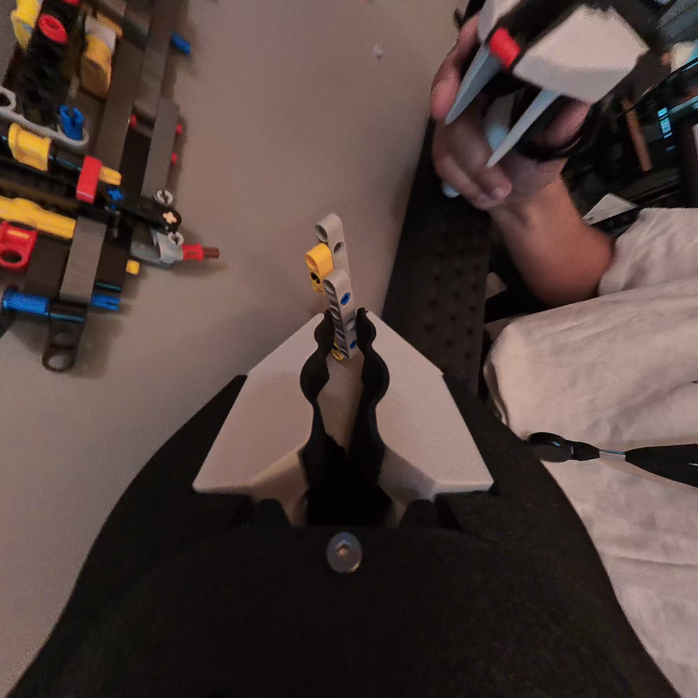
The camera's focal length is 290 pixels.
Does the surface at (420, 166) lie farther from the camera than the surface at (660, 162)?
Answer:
No
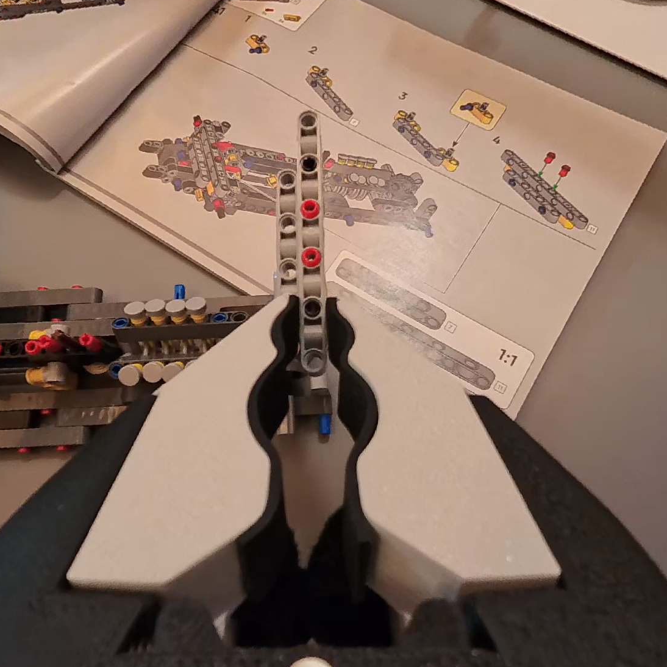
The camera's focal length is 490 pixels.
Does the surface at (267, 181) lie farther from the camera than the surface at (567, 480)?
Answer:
Yes
